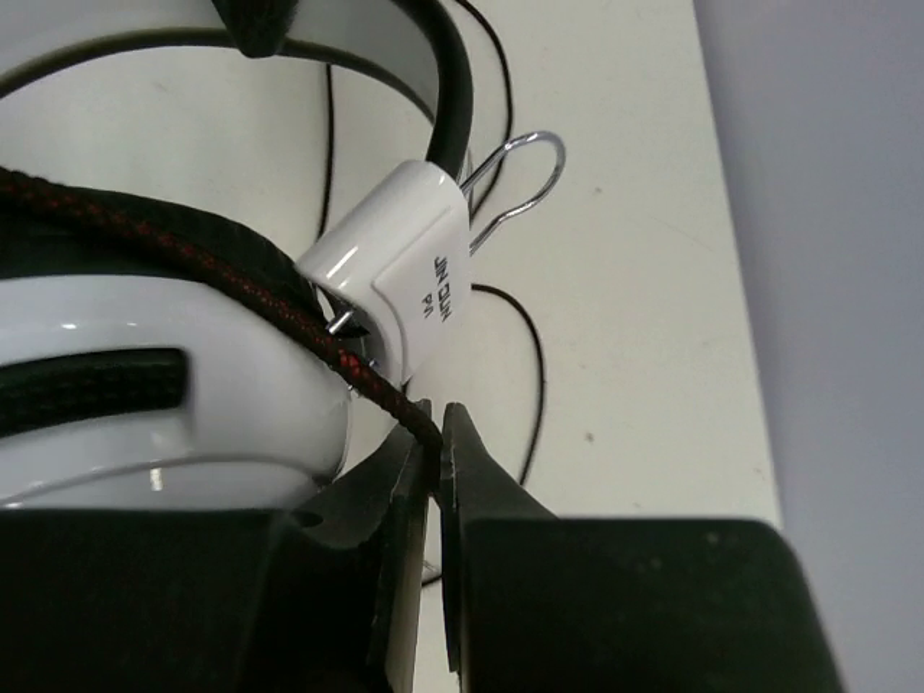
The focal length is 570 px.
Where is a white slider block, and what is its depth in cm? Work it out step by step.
Location: (404, 275)
Endpoints: (355, 317), (467, 213)
Span in the image = sqrt((467 - 355)^2 + (317 - 213)^2) = 153 px
Real span ≈ 3.0 cm
Depth = focal length * real span / span in the image = 570 * 3.0 / 153 = 11.2 cm
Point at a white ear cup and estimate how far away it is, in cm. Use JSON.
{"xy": [143, 404], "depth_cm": 8.1}
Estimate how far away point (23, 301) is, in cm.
7.4
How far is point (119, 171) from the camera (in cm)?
31.7
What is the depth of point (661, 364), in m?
0.477
